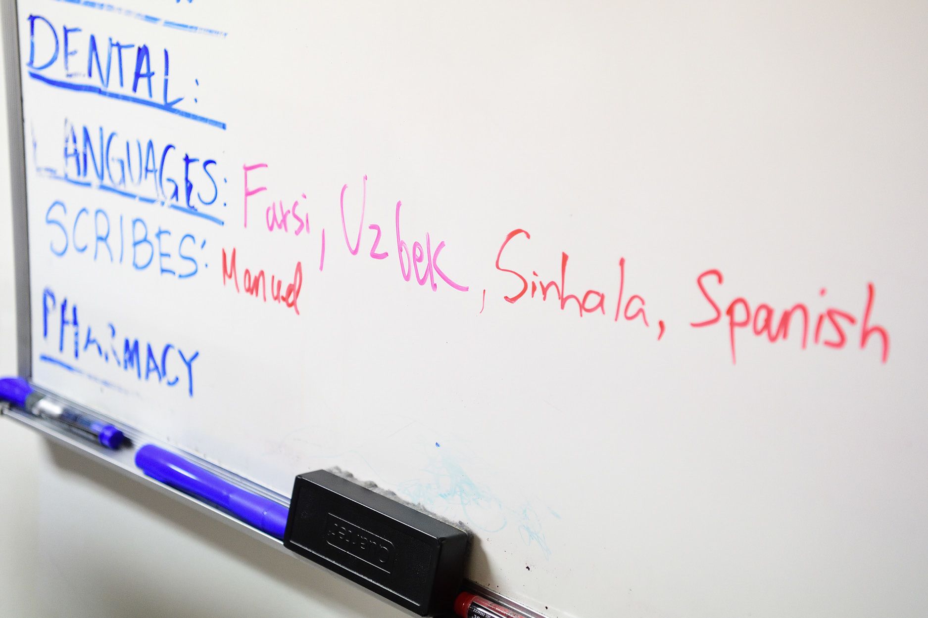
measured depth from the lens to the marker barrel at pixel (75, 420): 30.9 inches
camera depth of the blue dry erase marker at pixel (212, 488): 27.5 inches
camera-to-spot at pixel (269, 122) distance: 25.8 inches
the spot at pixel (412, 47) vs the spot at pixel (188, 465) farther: the spot at pixel (188, 465)
